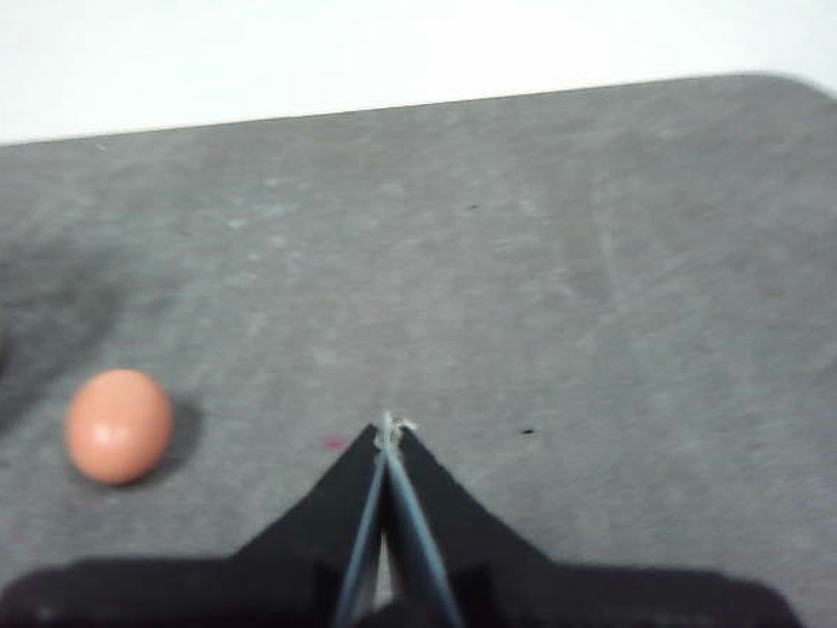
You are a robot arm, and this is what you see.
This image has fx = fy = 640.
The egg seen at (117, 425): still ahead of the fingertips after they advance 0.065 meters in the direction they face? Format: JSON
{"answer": true}
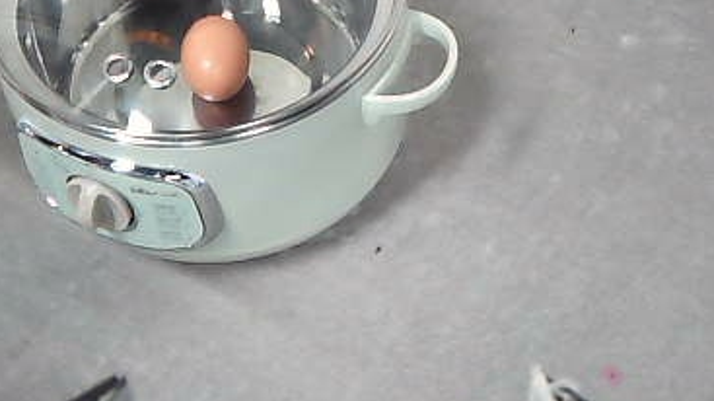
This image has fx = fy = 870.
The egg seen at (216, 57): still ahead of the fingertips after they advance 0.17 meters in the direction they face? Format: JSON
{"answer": true}
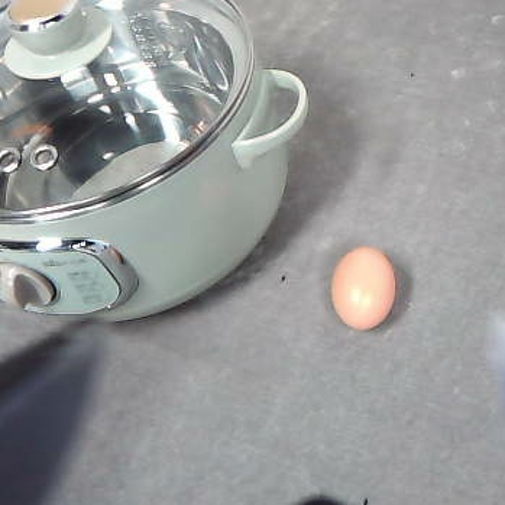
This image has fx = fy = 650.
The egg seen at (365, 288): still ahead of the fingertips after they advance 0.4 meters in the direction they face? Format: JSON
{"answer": false}
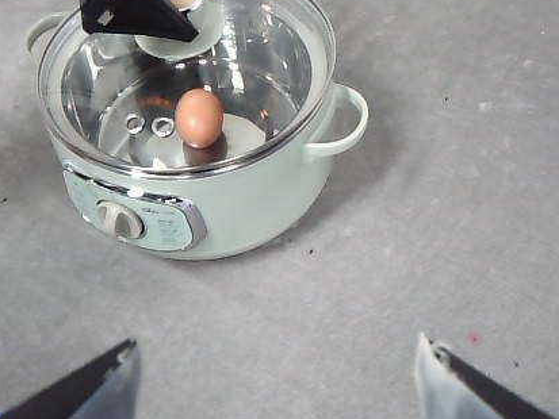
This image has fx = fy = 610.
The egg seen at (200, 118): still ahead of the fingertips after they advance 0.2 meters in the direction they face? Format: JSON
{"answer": true}
